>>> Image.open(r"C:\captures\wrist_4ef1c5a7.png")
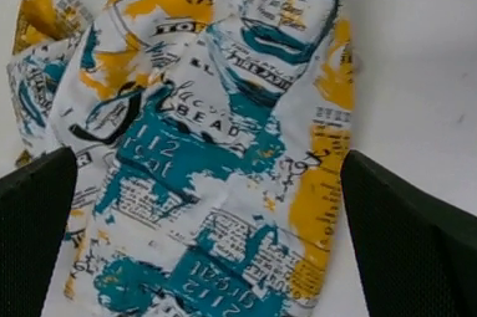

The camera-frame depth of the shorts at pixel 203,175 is 398 millimeters.
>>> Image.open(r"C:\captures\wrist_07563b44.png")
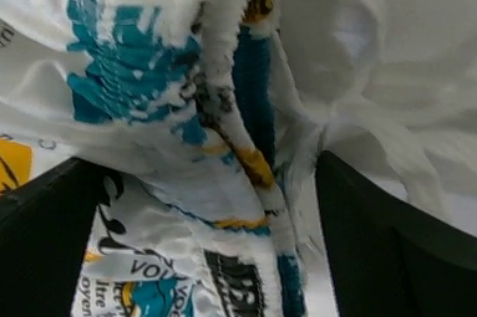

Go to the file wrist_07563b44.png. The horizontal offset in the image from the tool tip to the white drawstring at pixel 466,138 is 65 millimeters right.
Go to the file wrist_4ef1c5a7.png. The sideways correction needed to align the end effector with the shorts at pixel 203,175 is 14 millimeters left.
